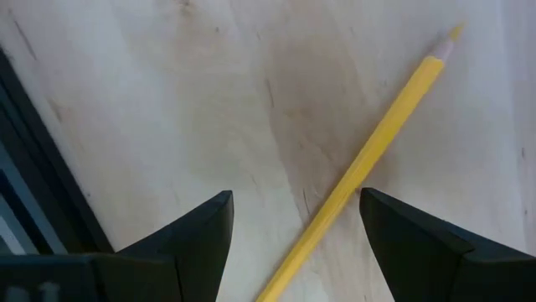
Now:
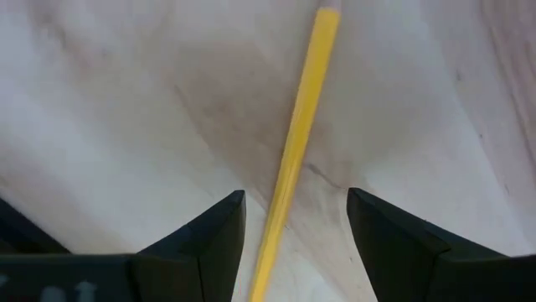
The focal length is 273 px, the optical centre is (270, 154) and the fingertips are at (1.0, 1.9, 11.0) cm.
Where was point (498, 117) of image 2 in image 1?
out of view
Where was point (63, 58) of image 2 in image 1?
[174, 23]
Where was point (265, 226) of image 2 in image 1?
[297, 240]
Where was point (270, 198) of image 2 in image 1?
[313, 212]
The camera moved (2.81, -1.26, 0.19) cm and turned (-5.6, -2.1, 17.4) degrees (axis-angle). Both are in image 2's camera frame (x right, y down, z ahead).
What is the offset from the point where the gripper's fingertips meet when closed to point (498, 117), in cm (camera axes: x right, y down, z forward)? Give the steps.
Match in image 1: out of view, so can't triangulate
Depth by eye ~ 9.9 cm
Right of the camera = (x - centre x) * depth / focal length = (498 - 270) * 9.9 / 273 = 8.3 cm
Down from the camera = (y - centre y) * depth / focal length = (117 - 154) * 9.9 / 273 = -1.3 cm
Offset = (right, down, depth) - fingertips = (8.3, -1.3, 9.9) - (1.0, 1.9, 11.0) = (7.3, -3.2, -1.1) cm
If I closed now, would that point be between the fingertips? no
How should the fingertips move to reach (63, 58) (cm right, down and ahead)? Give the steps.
Match in image 1: (174, 23)
Lens distortion: small
With the camera's turn undone = (174, 23) rotated by (5.6, 2.1, -17.4) degrees = (141, 26)
Disparity in x = 141 - 63 = 78 px
Pixels from centre = 141 - 270 = -129 px
Depth = (focal length * move right - pixels from centre * move ahead) / disparity = (273 * 2.81 - (-129) * 0.19) / 78 = (767.13 - (-24.51)) / 78 = 791.64 / 78 = 10.1 cm
Right of the camera ~ -7.8 cm
Down from the camera ~ -3.6 cm
Offset = (right, down, depth) - fingertips = (-7.8, -3.6, 10.1) - (1.0, 1.9, 11.0) = (-8.8, -5.5, -0.9) cm
If I closed now, would that point be between the fingertips? no
